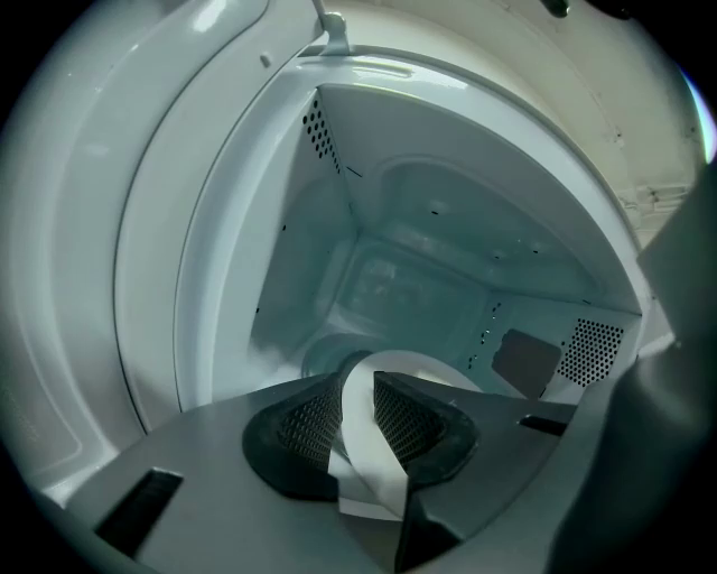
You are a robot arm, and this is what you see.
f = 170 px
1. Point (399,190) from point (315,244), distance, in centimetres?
9.9 centimetres
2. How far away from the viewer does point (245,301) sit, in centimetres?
7.0 centimetres
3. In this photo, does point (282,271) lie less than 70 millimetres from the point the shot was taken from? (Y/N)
N
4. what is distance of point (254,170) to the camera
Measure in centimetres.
4.7 centimetres
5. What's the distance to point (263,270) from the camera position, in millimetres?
76 millimetres
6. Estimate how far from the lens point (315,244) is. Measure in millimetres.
171 millimetres
